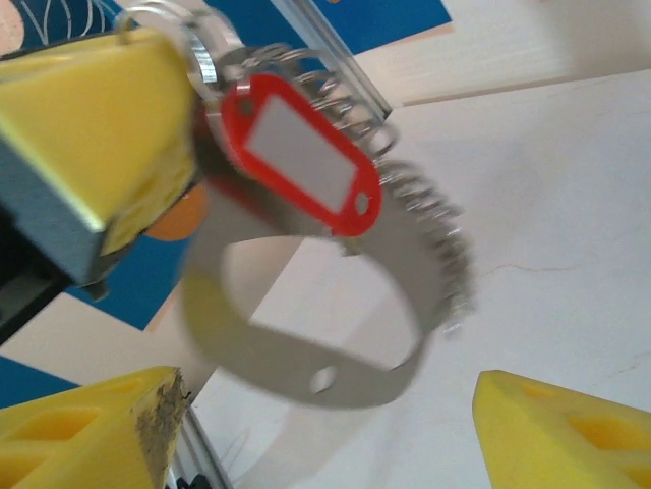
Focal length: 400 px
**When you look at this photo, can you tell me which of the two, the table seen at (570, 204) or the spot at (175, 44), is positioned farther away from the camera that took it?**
the table seen at (570, 204)

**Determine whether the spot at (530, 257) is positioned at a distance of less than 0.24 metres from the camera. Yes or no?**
No.

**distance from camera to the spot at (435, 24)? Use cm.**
Depth: 61.9 centimetres.

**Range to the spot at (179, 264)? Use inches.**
Roughly 28.3 inches from the viewpoint.

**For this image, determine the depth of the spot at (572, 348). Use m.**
0.356 metres, roughly.

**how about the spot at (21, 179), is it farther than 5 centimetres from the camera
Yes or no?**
Yes.

